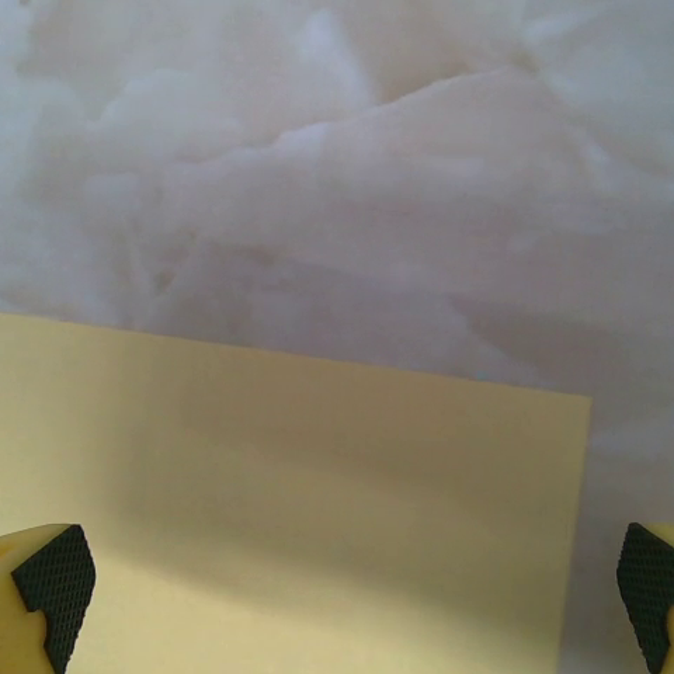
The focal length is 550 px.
tool tip to the paper @ (257, 479) along axis - 21 mm
L/R of the paper @ (257, 479) w.r.t. gripper - Left
